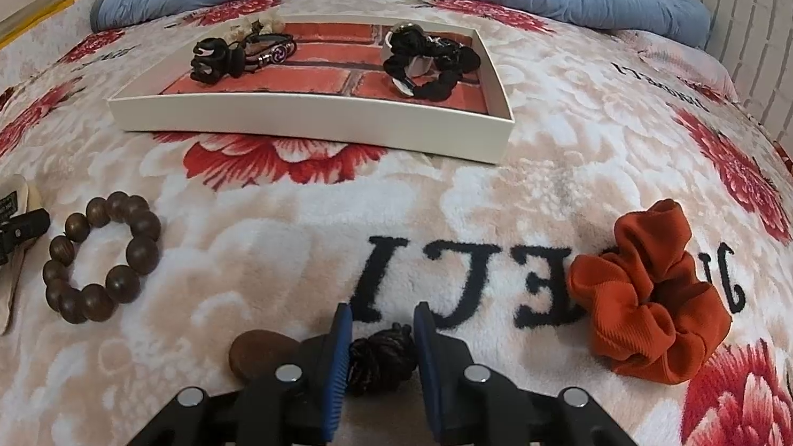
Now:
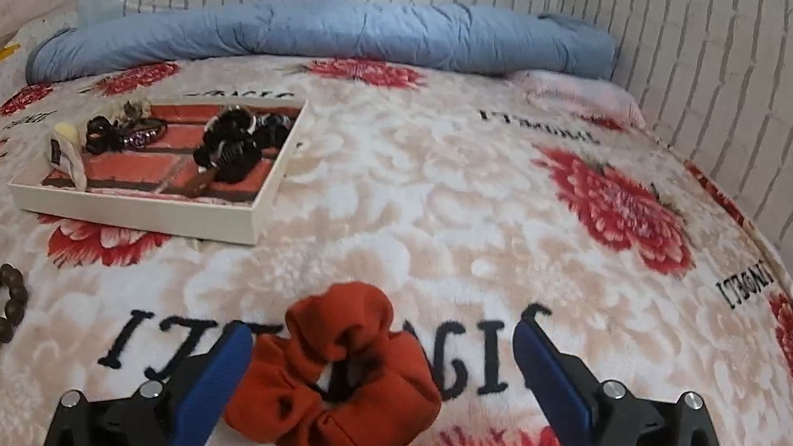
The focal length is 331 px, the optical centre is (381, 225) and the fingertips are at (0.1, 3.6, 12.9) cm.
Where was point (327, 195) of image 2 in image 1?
[542, 121]
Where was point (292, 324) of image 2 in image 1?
[630, 241]
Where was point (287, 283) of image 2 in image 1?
[551, 205]
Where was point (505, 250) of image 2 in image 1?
[690, 195]
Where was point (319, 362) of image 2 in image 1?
[653, 279]
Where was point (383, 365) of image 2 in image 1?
[691, 281]
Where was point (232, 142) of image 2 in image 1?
[425, 56]
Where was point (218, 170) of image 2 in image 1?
[413, 87]
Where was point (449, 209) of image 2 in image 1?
[642, 151]
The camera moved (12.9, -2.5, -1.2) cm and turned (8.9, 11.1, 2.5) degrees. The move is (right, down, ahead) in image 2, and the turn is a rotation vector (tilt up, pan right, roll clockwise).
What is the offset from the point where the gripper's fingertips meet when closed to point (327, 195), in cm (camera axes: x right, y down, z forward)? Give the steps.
Same point in image 1: (542, 121)
Lens distortion: too large to triangulate
Estimated depth ≈ 28.6 cm
Right of the camera = (x − centre x) × depth ÷ focal length = (327 − 381) × 28.6 ÷ 331 = -4.7 cm
Down from the camera = (y − centre y) × depth ÷ focal length = (195 − 225) × 28.6 ÷ 331 = -2.6 cm
From the fingertips = (right, down, depth) − fingertips = (-4.7, -2.6, 28.6) − (0.1, 3.6, 12.9) = (-4.8, -6.2, 15.7) cm
Between the fingers? no
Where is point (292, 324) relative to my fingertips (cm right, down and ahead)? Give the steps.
Same point in image 1: (630, 241)
Lens distortion: too large to triangulate
Estimated depth ≈ 14.4 cm
Right of the camera ≈ -4.1 cm
Down from the camera ≈ 4.6 cm
From the fingertips = (right, down, depth) − fingertips = (-4.1, 4.6, 14.4) − (0.1, 3.6, 12.9) = (-4.2, 1.0, 1.5) cm
Between the fingers? maybe
